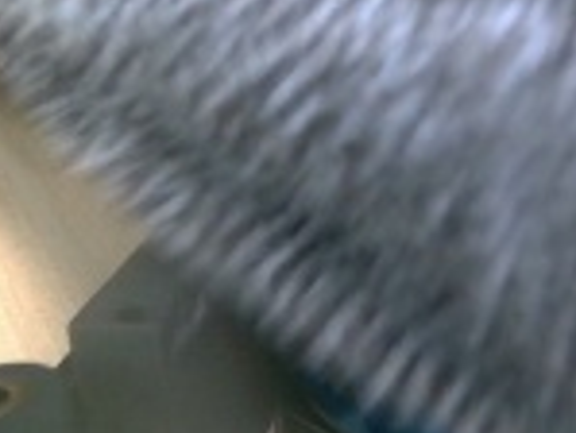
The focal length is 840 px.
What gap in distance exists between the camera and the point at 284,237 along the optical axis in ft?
0.230

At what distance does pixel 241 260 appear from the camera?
0.070 meters

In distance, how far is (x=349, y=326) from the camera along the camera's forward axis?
0.227ft

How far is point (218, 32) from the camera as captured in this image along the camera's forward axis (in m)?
0.069

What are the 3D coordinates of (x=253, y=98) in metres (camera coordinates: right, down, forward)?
(-0.002, -0.009, 0.067)

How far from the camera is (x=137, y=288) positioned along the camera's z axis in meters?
0.071

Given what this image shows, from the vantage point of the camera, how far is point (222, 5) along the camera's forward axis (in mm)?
69

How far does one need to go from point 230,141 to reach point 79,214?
0.200 ft

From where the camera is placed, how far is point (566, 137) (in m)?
0.057

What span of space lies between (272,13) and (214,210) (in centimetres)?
1.7

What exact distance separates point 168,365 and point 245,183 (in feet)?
0.050

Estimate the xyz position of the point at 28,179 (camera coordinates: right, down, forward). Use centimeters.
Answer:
(-3.5, -0.5, 13.0)

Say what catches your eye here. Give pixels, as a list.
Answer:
- sock [547, 94]

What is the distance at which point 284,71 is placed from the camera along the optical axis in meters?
0.066

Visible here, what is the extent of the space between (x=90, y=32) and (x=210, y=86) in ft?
0.046
